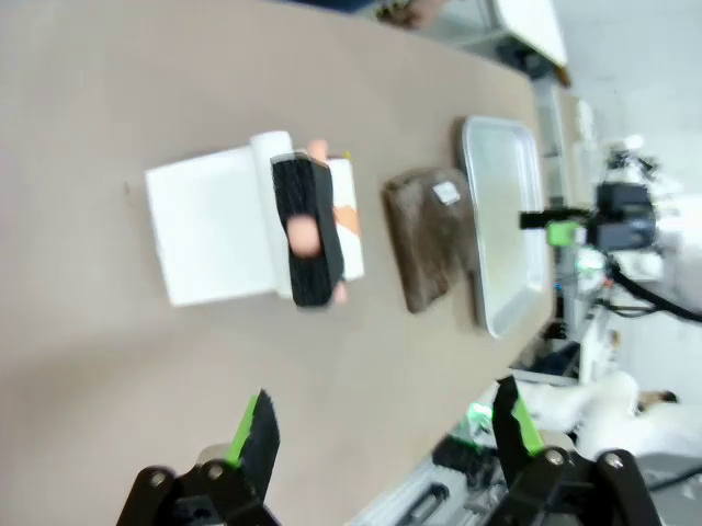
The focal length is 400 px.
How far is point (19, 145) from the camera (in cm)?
19.2
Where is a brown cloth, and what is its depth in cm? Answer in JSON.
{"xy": [432, 229], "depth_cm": 48.2}
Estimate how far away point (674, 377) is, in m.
2.706
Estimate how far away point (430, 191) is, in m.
0.473
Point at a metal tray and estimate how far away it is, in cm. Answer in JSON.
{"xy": [500, 158], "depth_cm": 67.1}
